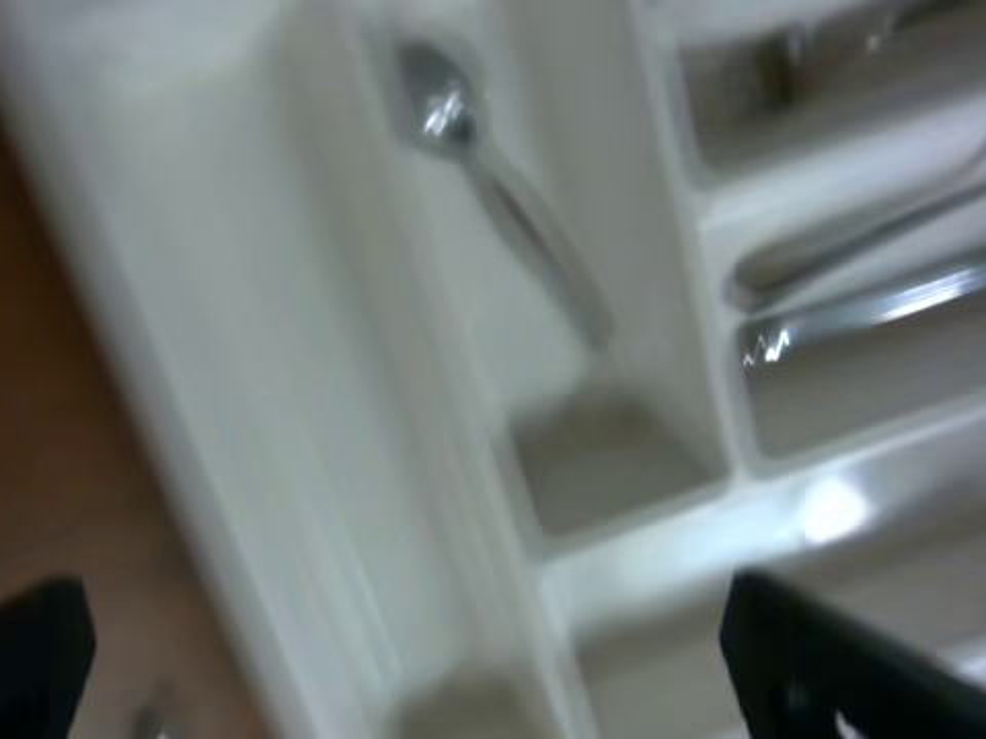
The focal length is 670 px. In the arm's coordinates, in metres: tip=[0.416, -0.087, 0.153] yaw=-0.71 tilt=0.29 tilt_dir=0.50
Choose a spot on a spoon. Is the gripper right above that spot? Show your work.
Spoon: pixel (444, 105)
Going straight down, the gripper lands at: (366, 382)
Offset right in the picture ≈ 0.026 m
Offset up in the picture ≈ 0.099 m
Picture right, in the arm's axes = (cos(yaw), sin(yaw)) = (cos(-0.71), sin(-0.71)) = (0.758, -0.652)
Picture up, in the arm's axes = (-sin(yaw), cos(yaw)) = (0.652, 0.758)
Move = offset right × picture right + offset up × picture up = 0.026 × (0.758, -0.652) + 0.099 × (0.652, 0.758) = (0.084, 0.058) m
New position = tip + move = (0.416, -0.087) + (0.084, 0.058) = (0.500, -0.029) m
Distance to move = √(0.084² + 0.058²) = 0.102 m
Lined up (within 0.02 m)? 0.102 ≥ 0.02, so no
